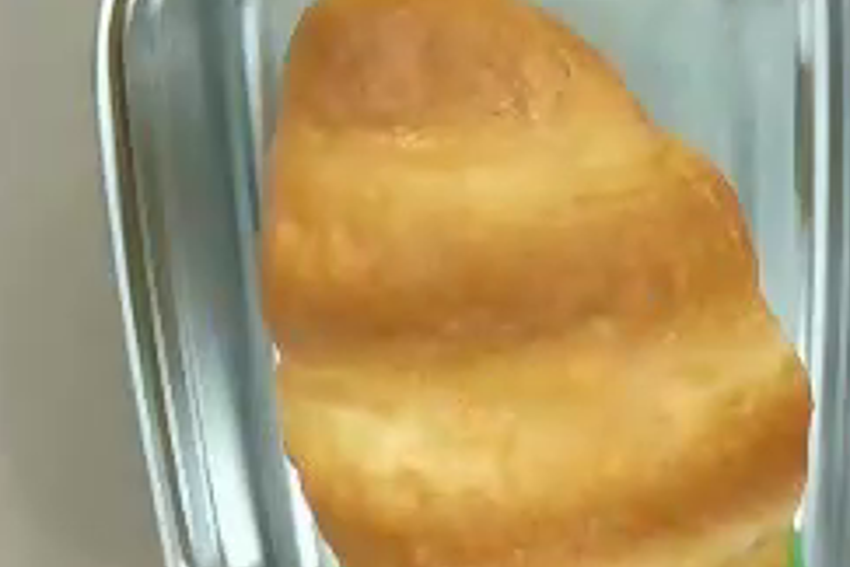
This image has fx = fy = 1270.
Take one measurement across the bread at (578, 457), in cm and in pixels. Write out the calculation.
Physical span ≈ 4.4 cm
Edge pixels: (321, 532), (805, 392)
Span in pixels = √((805 - 321)² + (532 - 392)²) = 504 px
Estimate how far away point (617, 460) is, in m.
0.101
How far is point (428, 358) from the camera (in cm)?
10.1
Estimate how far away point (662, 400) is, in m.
0.102
